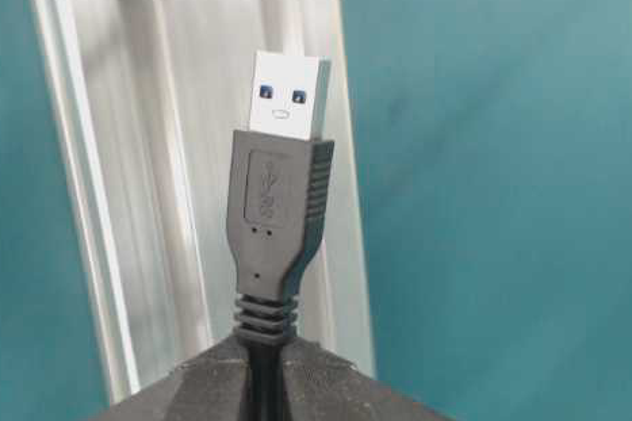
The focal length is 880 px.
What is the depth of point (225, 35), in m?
0.177
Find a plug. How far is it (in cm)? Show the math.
Pixel: (280, 160)
Edge pixels: (261, 342), (293, 56)
Apparent size = sqrt((293 - 261)**2 + (342 - 56)**2) = 288 px
True size ~ 4.2 cm
Distance = focal length * true size / apparent size = 880 * 4.2 / 288 = 12.8 cm
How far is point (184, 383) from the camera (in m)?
0.120
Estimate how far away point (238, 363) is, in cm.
13.3
